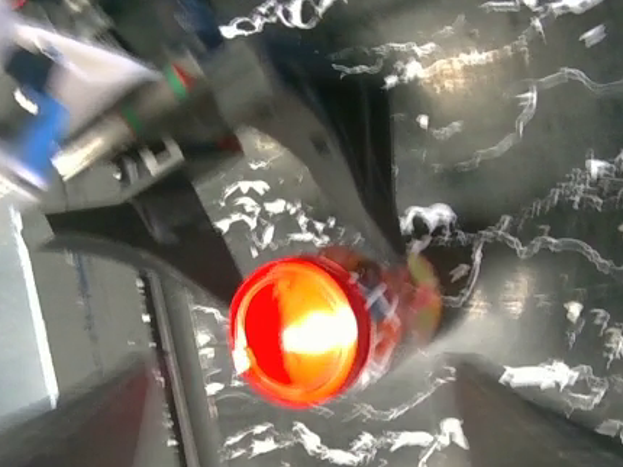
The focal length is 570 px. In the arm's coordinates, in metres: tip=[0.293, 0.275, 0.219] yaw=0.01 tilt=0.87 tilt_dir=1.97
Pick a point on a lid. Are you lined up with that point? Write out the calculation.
Lid: at (299, 316)
Spot straight below the gripper: (449, 293)
Offset right in the image ≈ -0.040 m
Offset up in the image ≈ 0.000 m
Image right, in the arm's axes = (cos(yaw), sin(yaw)) = (cos(0.01), sin(0.01)) = (1.000, 0.010)
Image up, in the arm's axes = (-sin(yaw), cos(yaw)) = (-0.010, 1.000)
Move = offset right × image right + offset up × image up = -0.040 × (1.000, 0.010) + 0.000 × (-0.010, 1.000) = (-0.040, 0.000) m
Target = tip + move = (0.293, 0.275) + (-0.040, 0.000) = (0.253, 0.275) m
Length of the move = √((-0.040)² + 0.000²) = 0.040 m
Lined up (within 0.02 m)? 0.040 ≥ 0.02, so no
